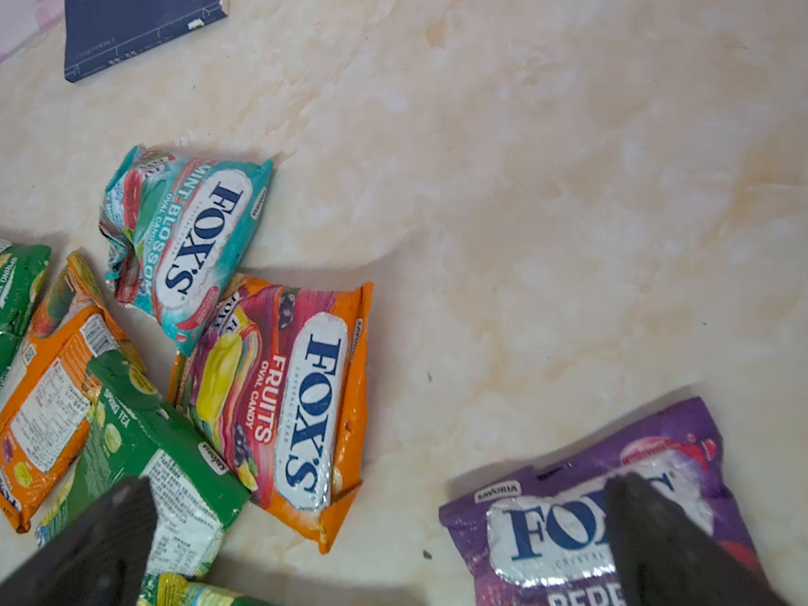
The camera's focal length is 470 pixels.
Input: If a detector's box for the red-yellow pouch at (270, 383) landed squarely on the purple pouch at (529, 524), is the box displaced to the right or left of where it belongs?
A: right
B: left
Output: A
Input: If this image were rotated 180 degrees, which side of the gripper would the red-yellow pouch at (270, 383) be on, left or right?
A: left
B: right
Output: B
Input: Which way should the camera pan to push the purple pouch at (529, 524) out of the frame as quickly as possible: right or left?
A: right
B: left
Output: B
